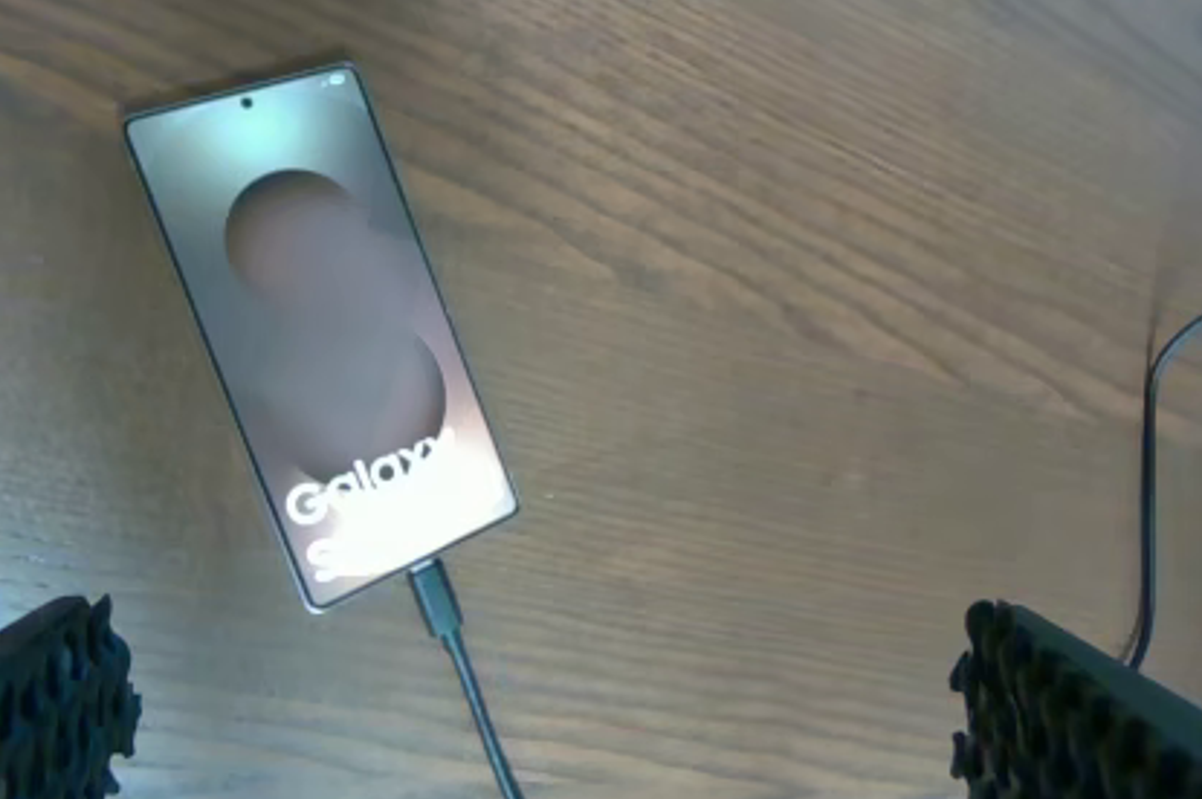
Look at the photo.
the phone breadth (m):
0.07
the phone depth (from camera) (m):
0.30
the phone long side (m):
0.16
